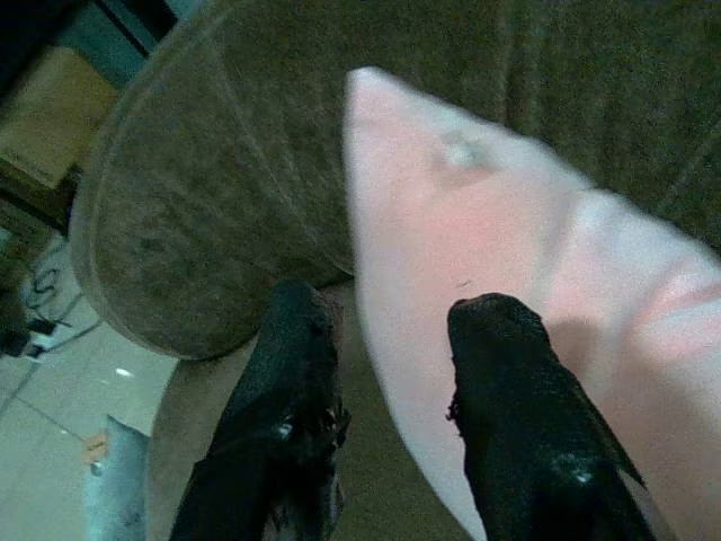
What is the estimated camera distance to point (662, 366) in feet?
0.373

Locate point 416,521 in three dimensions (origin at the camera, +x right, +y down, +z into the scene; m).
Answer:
(0.054, 0.236, 0.422)

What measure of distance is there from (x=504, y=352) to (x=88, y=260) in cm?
56.1

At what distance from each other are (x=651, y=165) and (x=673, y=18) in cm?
7.7

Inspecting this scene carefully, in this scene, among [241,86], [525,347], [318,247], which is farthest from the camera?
[318,247]

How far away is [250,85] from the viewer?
438 millimetres

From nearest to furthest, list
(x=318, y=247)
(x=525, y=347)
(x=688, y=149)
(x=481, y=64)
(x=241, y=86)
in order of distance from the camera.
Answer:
(x=525, y=347)
(x=688, y=149)
(x=481, y=64)
(x=241, y=86)
(x=318, y=247)

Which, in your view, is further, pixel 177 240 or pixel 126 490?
pixel 126 490

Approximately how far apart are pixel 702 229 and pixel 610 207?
149mm

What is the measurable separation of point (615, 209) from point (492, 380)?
11.1 cm

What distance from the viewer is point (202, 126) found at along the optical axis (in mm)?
469

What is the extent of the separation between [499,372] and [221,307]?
21.82 inches

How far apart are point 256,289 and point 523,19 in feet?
1.405

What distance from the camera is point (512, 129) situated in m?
0.326

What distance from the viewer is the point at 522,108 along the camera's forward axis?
0.314m

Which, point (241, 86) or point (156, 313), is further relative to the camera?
point (156, 313)

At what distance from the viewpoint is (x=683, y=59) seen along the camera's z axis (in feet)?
0.784

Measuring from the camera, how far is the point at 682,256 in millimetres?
133

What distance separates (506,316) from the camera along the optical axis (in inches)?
3.25

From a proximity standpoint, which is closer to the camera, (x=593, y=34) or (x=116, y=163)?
(x=593, y=34)

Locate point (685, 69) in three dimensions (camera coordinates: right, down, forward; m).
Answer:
(0.173, -0.105, 0.240)

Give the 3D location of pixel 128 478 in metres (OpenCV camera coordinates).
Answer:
(-0.334, 0.308, 0.663)

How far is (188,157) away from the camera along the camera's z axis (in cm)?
48.3
